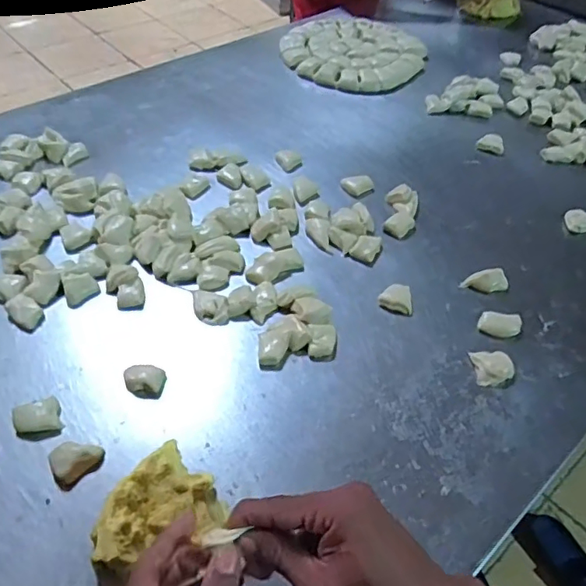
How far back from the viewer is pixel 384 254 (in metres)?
0.742

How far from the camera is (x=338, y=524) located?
32.2 cm

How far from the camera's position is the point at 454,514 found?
49.9 cm

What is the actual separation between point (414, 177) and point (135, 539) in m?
0.685

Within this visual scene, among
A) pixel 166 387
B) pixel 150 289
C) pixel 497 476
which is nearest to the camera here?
pixel 497 476

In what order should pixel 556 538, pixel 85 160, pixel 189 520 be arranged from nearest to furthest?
pixel 189 520 → pixel 85 160 → pixel 556 538

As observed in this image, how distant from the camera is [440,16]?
1434 millimetres

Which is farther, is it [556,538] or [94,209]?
[556,538]

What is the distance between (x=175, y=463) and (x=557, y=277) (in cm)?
55.6

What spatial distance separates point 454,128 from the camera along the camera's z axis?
1.014 metres

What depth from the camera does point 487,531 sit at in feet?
1.596

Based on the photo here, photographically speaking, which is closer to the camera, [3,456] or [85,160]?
[3,456]

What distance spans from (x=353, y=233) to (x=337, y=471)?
354 millimetres

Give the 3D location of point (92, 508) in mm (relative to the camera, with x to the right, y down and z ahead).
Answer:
(-184, 198, 490)

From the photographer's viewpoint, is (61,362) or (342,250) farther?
(342,250)

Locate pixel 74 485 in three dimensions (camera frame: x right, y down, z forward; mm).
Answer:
(-206, 182, 503)

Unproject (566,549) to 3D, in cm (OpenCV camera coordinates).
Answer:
(66.6, 62.5, 129.1)

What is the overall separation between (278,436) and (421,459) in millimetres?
146

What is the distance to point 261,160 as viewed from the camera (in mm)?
909

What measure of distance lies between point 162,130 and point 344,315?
51.6cm

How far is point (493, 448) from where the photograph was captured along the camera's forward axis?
544mm

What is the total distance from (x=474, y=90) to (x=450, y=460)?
0.815 m

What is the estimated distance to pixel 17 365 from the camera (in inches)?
23.53
